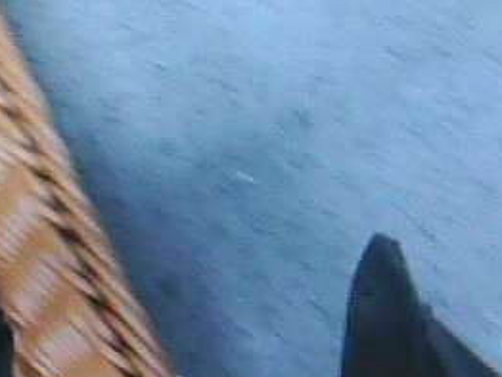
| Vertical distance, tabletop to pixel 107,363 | 5.8 centimetres |
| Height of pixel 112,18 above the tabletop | 0.0 centimetres |
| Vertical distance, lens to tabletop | 32.8 centimetres |
